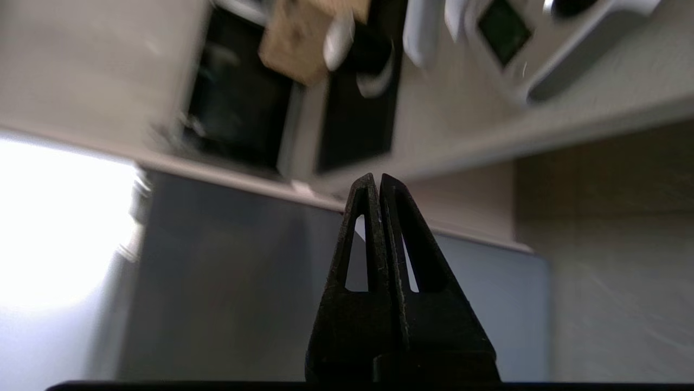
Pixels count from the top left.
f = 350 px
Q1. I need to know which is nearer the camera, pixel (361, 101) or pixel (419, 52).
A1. pixel (419, 52)

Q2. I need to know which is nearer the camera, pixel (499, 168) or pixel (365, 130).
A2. pixel (365, 130)

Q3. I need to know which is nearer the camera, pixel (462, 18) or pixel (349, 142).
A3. pixel (462, 18)

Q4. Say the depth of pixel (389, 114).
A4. around 0.658 m

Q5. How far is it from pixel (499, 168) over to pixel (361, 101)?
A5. around 0.629 m

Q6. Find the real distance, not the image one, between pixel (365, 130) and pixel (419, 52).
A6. around 0.201 m

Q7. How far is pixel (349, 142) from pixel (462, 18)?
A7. around 0.337 m

